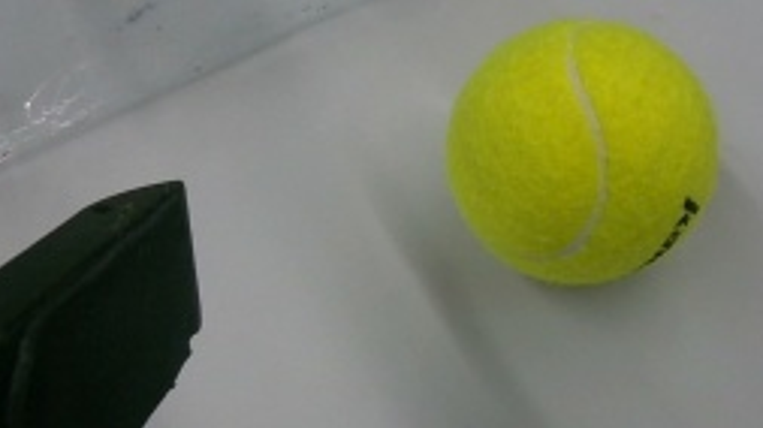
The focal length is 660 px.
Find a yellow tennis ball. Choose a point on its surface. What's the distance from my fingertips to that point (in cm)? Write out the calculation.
Where the fingertips would meet: pixel (509, 203), depth ≈ 11.2 cm
Yellow tennis ball: pixel (580, 146), depth ≈ 13.7 cm
Ahead = object depth − fingertip depth = 13.7 − 11.2 = 2.5 cm
Right of the fingertips ≈ 1.7 cm
Down from the fingertips ≈ -1.0 cm
Total distance = √(ahead² + right² + down²) = √(2.5² + 1.7² + (-1.0)²) = 3.2 cm
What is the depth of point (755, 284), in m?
0.186
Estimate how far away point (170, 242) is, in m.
0.074
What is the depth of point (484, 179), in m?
0.149
